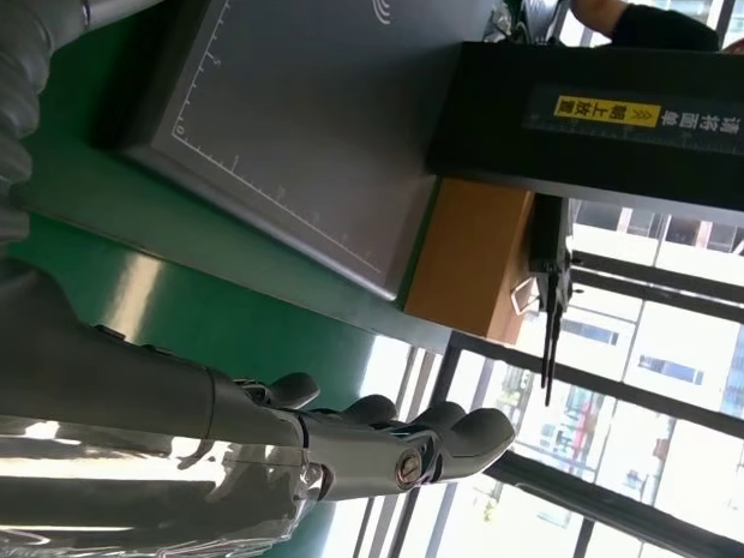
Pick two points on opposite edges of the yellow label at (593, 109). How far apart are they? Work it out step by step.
Physical span ~ 9.3 cm
Edges: (557, 105), (659, 117)
Span in the image = sqrt((659 - 557)**2 + (117 - 105)**2) = 103 px
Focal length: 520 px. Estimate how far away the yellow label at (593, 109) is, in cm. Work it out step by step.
Depth = focal length * physical span / span in the image = 520 * 9.3 / 103 = 47.0 cm
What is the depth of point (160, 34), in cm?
27.4
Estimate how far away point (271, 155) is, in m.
0.347
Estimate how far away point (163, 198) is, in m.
0.314
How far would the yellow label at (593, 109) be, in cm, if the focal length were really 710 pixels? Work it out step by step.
Depth = focal length * physical span / span in the image = 710 * 9.3 / 103 = 64.1 cm
